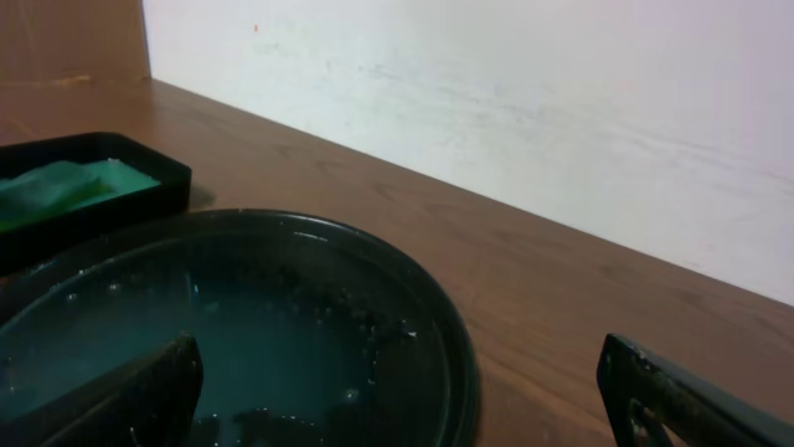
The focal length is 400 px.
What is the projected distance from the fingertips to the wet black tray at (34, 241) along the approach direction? 0.227 m from the fingertips.
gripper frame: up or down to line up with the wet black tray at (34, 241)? Shift down.
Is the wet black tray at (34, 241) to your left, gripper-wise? Yes.
